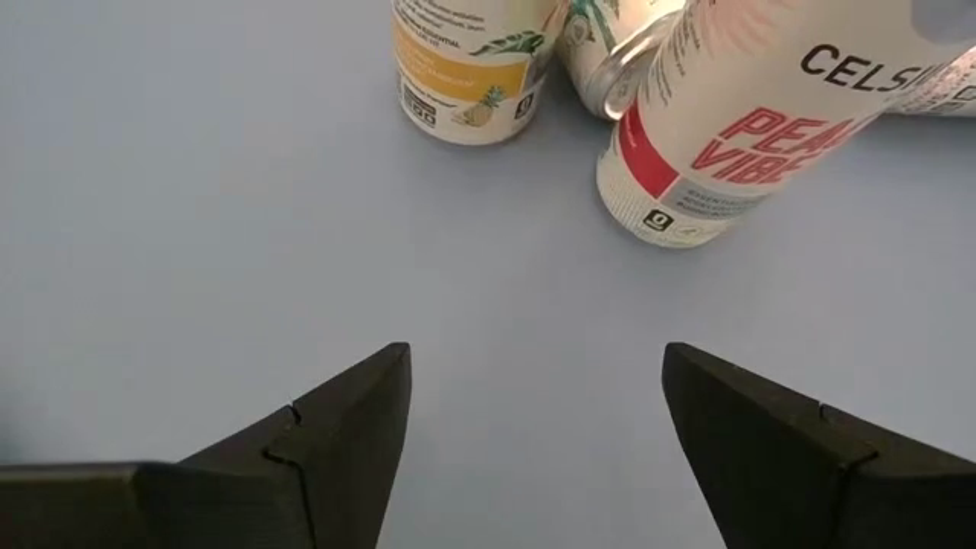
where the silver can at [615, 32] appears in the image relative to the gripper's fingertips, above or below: Above
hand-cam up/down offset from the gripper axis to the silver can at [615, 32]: Up by 7.7 cm
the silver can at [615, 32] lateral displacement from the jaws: Right by 3.1 cm
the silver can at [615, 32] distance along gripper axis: 9.0 cm
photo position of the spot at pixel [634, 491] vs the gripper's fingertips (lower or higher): Lower
